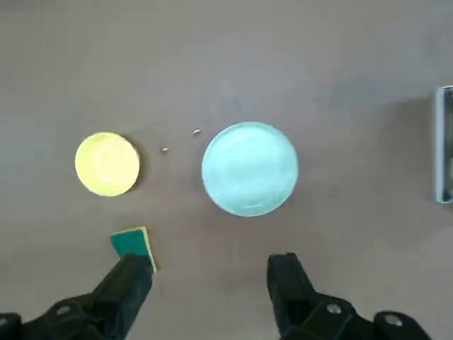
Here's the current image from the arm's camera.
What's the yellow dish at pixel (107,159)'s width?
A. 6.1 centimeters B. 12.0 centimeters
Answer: B
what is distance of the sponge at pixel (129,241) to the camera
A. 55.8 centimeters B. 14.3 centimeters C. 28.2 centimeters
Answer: A
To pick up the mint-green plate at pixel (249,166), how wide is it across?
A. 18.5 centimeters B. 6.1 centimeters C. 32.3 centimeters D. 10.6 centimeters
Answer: A
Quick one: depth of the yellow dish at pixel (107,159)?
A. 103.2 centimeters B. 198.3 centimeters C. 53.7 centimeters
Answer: C
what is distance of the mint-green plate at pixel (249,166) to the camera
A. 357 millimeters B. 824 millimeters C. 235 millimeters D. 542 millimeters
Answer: D
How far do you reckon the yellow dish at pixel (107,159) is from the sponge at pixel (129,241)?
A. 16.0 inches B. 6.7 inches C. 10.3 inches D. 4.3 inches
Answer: B
